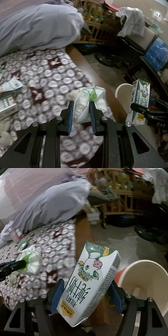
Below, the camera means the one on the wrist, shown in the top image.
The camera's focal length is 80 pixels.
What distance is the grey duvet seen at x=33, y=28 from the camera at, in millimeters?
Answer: About 202 mm from the camera.
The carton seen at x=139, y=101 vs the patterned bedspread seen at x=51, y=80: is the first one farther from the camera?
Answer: no
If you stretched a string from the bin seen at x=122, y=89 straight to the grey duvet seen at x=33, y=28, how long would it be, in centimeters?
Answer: ~56.3 cm
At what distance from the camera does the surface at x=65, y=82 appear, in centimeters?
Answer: I'd say 24.6 cm.
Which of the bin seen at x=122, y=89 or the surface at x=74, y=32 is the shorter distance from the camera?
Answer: That's the surface at x=74, y=32.
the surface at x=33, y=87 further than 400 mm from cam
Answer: no
